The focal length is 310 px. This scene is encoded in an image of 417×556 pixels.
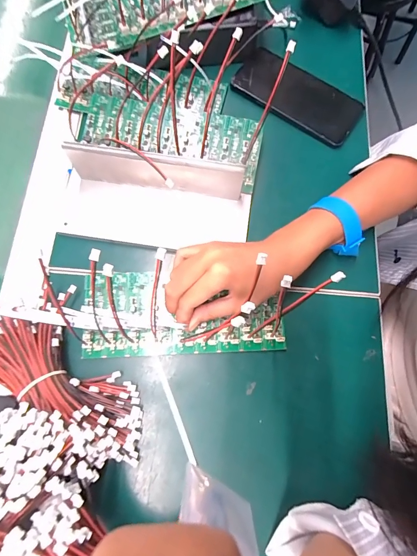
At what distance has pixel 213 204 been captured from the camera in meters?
0.339

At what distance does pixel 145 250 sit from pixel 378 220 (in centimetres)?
24.3

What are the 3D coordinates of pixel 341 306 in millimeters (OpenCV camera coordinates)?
(138, 29, 324)

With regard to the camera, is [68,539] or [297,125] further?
[297,125]

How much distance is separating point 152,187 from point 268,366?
0.222 meters

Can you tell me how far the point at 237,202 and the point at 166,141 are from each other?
10.4 cm

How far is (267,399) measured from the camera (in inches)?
11.74

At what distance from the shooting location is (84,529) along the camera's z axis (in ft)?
0.694

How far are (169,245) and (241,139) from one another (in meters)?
0.142

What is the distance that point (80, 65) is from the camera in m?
0.341

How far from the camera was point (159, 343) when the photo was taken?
0.302m

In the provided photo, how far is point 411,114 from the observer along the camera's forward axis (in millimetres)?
1470

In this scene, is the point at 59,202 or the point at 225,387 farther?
the point at 59,202

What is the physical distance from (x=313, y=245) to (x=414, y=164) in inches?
5.09

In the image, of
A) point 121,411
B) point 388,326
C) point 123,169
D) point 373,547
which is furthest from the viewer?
point 388,326

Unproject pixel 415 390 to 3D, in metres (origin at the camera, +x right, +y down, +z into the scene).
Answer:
(0.226, 0.123, 0.345)

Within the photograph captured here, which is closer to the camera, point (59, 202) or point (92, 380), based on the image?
point (92, 380)

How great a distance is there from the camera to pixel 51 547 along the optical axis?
19.8 cm

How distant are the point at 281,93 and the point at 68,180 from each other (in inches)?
10.51

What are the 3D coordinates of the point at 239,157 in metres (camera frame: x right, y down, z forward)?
(0.034, -0.132, 0.341)

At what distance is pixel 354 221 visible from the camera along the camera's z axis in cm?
29.9

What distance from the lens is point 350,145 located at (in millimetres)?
365

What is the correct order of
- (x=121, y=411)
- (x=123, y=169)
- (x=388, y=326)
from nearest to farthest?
(x=121, y=411)
(x=123, y=169)
(x=388, y=326)
